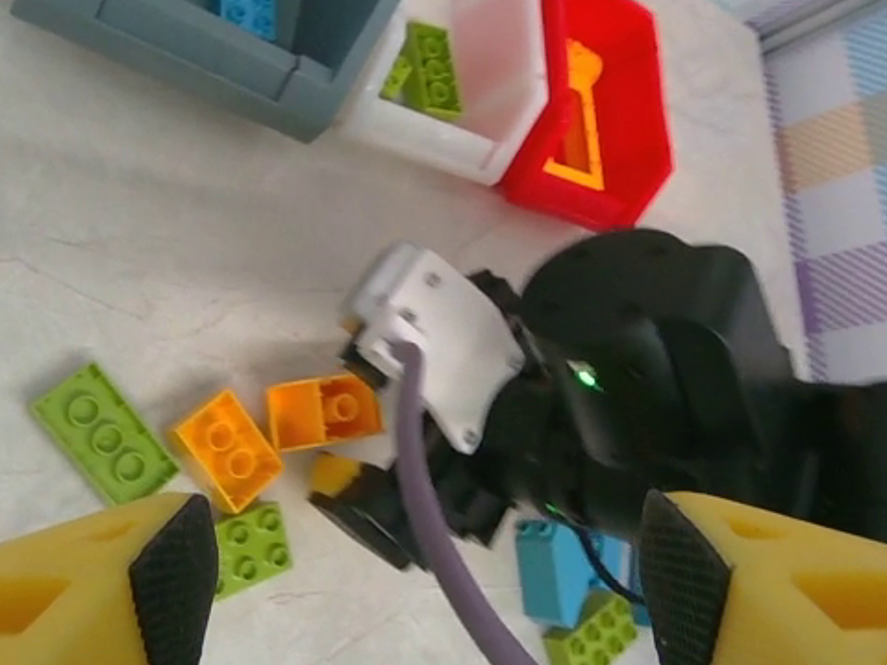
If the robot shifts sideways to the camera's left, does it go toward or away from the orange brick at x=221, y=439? Toward
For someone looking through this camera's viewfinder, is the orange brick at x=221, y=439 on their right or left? Left
